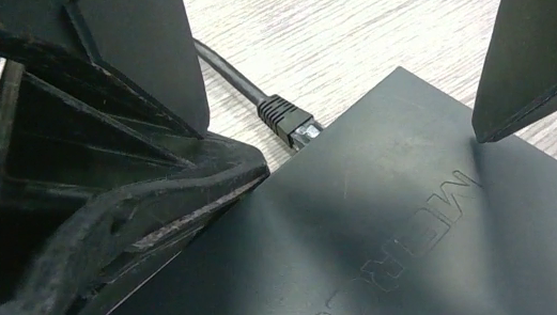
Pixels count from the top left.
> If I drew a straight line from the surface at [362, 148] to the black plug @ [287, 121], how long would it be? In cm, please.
3.8
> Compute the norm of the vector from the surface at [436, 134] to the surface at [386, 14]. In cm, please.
10.0
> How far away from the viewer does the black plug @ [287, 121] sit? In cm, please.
18.1
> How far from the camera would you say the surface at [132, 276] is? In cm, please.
12.2
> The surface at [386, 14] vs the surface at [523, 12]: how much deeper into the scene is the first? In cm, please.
12.4
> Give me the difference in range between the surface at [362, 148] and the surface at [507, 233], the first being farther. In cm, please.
2.6
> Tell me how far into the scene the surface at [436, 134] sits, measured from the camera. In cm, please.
15.3
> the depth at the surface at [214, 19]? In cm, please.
25.0
